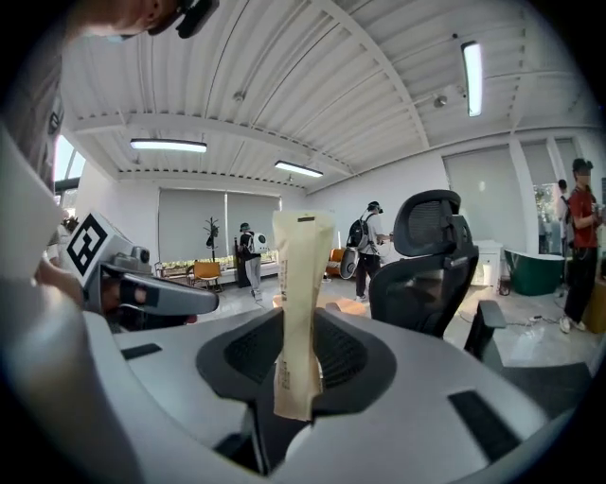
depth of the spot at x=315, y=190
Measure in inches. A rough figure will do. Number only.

179

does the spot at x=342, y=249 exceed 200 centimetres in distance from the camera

yes

